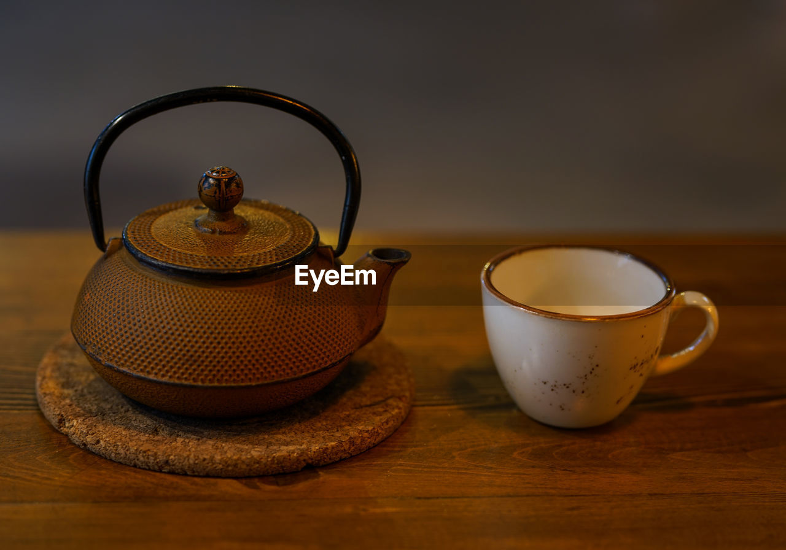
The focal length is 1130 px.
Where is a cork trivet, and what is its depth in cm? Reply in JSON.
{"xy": [227, 441], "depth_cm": 56.0}
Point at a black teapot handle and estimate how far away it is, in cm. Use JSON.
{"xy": [207, 97], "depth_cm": 55.9}
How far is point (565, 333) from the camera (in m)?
0.558
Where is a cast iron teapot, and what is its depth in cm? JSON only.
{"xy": [226, 286], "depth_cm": 54.8}
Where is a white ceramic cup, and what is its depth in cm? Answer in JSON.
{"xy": [583, 328], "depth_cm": 55.4}
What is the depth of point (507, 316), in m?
0.575
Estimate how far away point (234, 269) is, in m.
0.544
